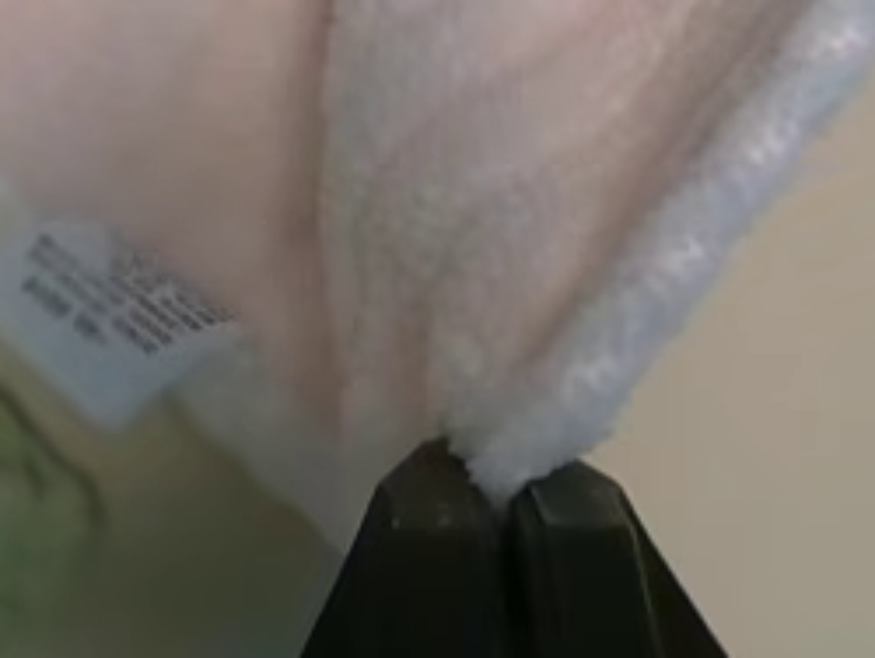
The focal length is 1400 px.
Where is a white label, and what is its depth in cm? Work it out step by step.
Pixel: (89, 302)
Opposite edges: (15, 236), (175, 387)
Span in the image = √((175 - 15)² + (387 - 236)²) = 220 px
True span ≈ 2.7 cm
Distance from the camera = focal length · true span / span in the image = 1400 · 2.7 / 220 = 17.2 cm
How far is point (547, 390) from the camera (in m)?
0.10
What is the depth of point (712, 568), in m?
0.16
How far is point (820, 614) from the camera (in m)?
0.16
